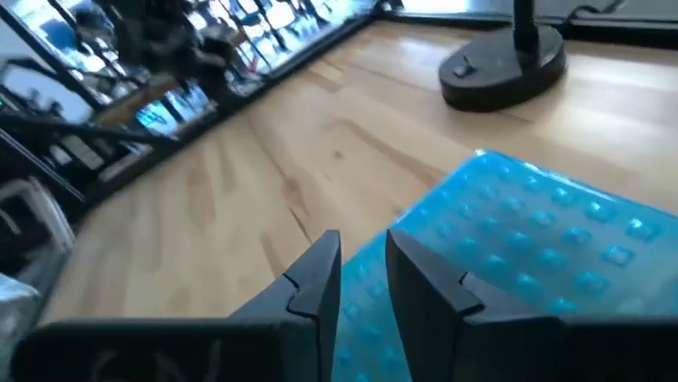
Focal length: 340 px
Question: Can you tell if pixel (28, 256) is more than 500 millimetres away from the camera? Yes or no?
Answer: Yes

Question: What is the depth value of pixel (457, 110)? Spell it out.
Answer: Three hundred seventy millimetres

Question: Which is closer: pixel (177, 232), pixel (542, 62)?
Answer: Pixel (542, 62)

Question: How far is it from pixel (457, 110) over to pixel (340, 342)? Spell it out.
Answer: Two hundred ninety millimetres

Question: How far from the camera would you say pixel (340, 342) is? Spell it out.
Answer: One hundred sixty-two millimetres

